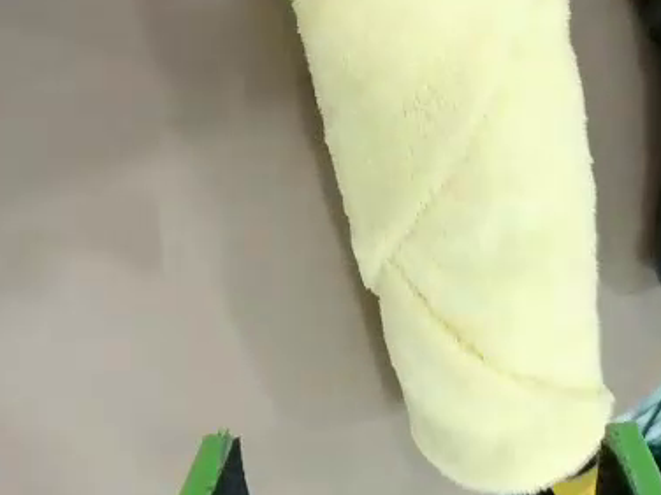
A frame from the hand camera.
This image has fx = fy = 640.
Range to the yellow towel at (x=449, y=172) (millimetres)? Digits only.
172
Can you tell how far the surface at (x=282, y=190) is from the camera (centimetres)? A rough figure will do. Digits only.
22
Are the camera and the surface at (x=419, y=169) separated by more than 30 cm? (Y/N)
N
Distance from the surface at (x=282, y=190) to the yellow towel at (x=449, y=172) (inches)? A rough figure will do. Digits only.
3
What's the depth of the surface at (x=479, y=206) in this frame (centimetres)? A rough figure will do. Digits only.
18
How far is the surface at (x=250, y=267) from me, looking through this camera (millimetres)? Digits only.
223
